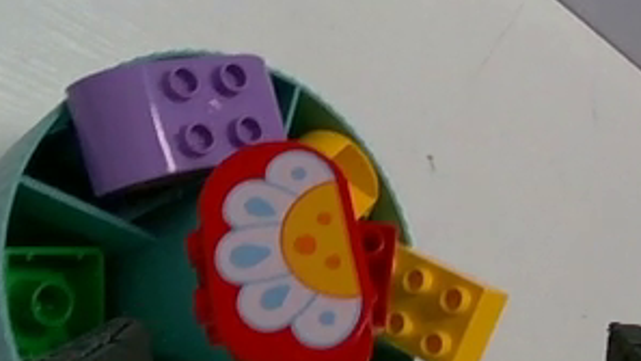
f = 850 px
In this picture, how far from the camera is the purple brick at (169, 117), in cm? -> 22.9 cm
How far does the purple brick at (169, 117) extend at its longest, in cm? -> 5.8 cm
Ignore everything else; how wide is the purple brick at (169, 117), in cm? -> 3.2 cm
